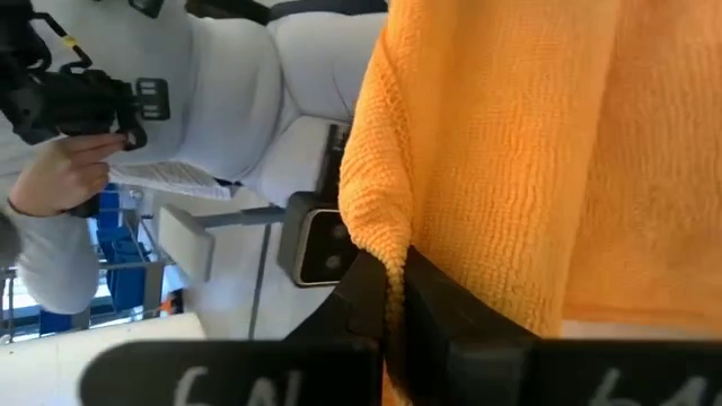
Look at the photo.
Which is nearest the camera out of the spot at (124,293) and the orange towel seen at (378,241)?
orange towel seen at (378,241)

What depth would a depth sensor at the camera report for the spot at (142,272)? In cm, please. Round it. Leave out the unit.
242

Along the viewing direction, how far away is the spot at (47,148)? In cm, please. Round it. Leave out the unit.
38

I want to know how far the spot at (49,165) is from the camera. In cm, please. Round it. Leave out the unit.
38

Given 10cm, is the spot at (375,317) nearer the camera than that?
yes

